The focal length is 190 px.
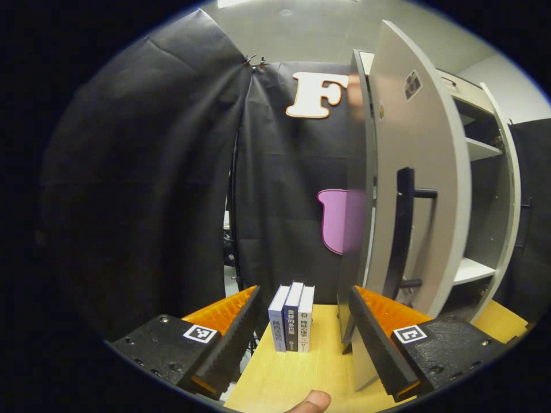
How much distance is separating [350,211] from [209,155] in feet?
1.62

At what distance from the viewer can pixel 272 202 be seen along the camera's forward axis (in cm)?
71.6

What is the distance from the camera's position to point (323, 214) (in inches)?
26.98

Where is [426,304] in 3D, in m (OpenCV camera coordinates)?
(0.123, 0.097, 0.093)

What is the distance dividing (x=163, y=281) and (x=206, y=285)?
0.603ft

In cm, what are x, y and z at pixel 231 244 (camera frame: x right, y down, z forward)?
(-17.9, 16.5, 69.7)

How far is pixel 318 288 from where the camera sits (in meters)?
0.73

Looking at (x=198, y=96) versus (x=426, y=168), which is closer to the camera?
(x=426, y=168)

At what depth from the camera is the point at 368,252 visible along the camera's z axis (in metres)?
0.32

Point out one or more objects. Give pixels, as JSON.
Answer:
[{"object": "wooden table", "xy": [297, 378]}]

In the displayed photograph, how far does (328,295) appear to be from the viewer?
726 mm

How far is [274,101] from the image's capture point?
67.9cm

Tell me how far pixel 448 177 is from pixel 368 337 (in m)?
0.14

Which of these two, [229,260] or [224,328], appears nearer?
[224,328]

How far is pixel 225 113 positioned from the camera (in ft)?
1.88

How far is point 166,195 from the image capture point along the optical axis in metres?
0.43

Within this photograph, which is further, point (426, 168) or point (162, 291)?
point (162, 291)

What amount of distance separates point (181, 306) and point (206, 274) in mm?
174
